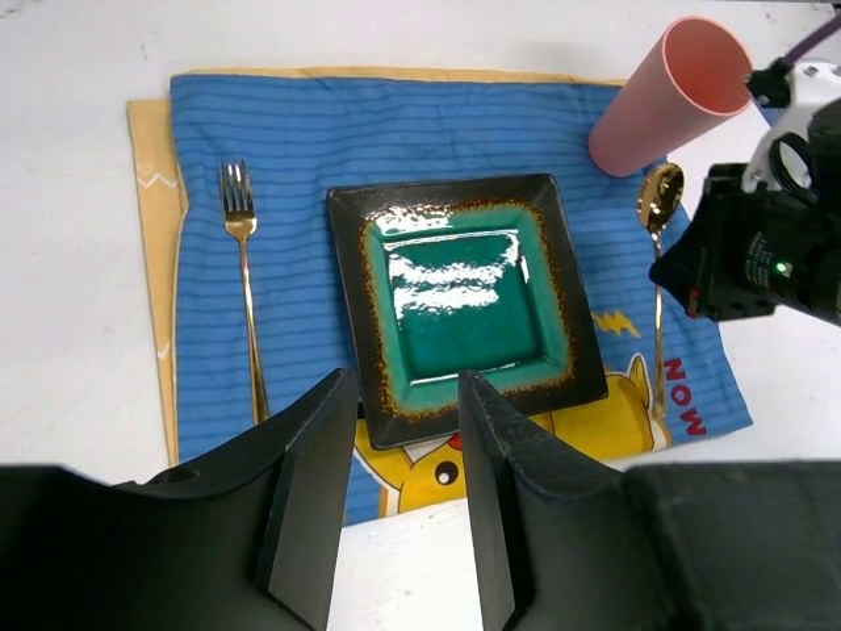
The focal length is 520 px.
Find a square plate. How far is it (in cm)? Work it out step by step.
Position in the image: (463, 279)
Edges: (351, 320), (580, 279)
Size in pixels = √((580 - 351)² + (320 - 279)²) = 233 px
Physical size ≈ 20.2 cm
Depth = focal length × physical size / size in pixels = 520 × 20.2 / 233 = 45.1 cm
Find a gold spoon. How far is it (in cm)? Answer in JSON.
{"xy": [661, 191], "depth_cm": 39.7}
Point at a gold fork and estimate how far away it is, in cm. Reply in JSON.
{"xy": [234, 183], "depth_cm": 40.2}
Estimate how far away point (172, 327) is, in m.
0.38
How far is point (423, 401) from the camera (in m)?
0.40
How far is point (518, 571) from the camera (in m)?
0.06
